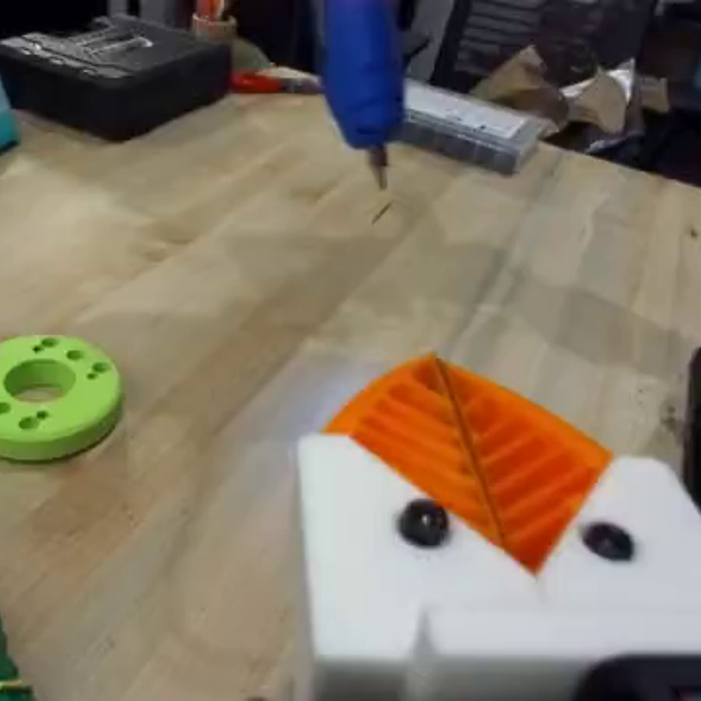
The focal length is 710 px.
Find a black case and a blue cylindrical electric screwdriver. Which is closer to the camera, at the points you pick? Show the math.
Black case: pixel (111, 78), depth ≈ 68.3 cm
Blue cylindrical electric screwdriver: pixel (363, 69), depth ≈ 36.9 cm
Comparison: 36.9 < 68.3
Closer to the camera: blue cylindrical electric screwdriver
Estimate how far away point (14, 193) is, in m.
0.601
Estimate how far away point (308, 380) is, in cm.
45.2
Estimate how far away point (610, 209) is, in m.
0.742
